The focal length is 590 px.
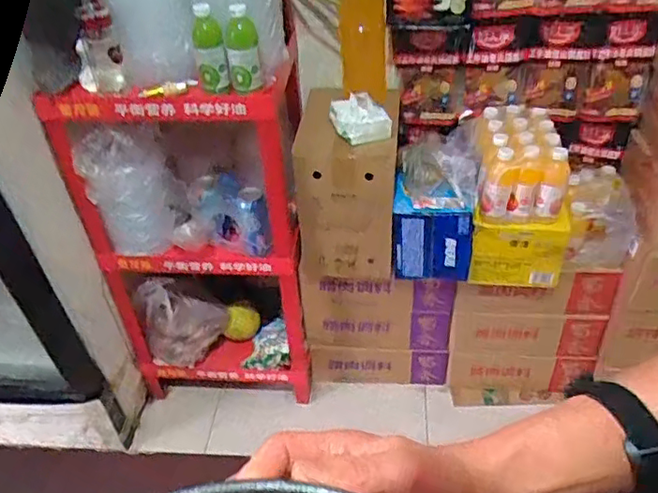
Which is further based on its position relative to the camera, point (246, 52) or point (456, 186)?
point (456, 186)

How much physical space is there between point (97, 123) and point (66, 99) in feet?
0.224

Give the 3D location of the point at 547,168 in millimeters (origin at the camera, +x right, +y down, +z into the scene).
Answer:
(420, -150, 1139)

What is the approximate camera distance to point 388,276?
134.8 cm

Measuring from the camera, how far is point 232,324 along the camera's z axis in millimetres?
1560

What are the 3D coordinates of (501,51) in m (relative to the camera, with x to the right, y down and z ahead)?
(0.349, -0.394, 1.197)

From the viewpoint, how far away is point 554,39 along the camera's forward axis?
118.0 centimetres

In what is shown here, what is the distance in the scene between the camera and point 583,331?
56.14 inches

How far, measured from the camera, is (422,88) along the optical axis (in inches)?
50.91

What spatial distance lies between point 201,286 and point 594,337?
973mm

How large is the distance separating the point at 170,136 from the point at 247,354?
1.955ft

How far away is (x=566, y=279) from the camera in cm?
132.1

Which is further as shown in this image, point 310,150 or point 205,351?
point 205,351

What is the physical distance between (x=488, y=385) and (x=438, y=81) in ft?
2.617

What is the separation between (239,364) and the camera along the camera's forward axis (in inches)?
60.17

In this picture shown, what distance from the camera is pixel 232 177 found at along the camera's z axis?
1385mm

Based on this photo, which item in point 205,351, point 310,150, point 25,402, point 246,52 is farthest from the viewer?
point 205,351

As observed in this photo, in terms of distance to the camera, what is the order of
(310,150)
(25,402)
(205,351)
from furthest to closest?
(205,351) > (25,402) > (310,150)

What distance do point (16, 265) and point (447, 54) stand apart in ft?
3.133

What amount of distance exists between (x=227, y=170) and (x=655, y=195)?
914mm

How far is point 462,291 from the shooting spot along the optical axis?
137.7 centimetres

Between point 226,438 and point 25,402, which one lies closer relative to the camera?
point 25,402

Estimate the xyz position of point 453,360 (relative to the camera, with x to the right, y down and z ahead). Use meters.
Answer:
(0.322, 0.296, 1.540)
